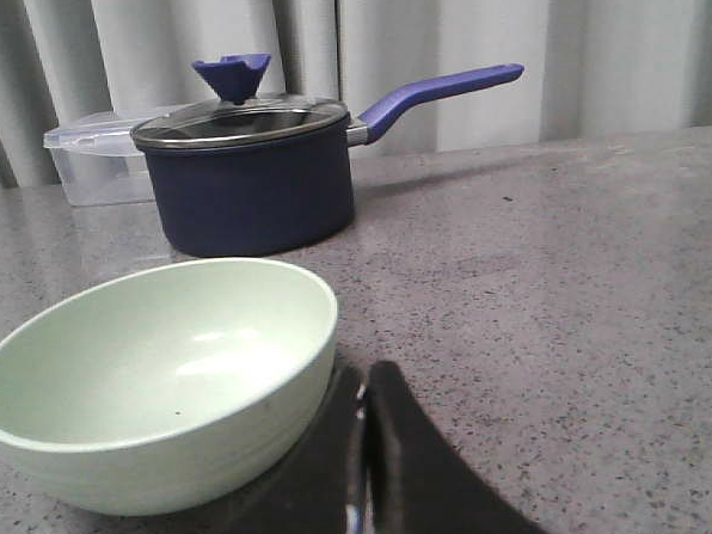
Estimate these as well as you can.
**What's the depth to the spot at pixel (436, 526)? Use a full sentence.**
The image puts the spot at pixel (436, 526) at a depth of 6.4 centimeters.

**Would the spot at pixel (687, 429) be more than 40 centimeters from the camera in this shot? True or false?**
False

**dist the spot at pixel (618, 17) to the spot at pixel (453, 331)? Use a full sentence.**
The direct distance between the spot at pixel (618, 17) and the spot at pixel (453, 331) works out to 51.2 centimeters.

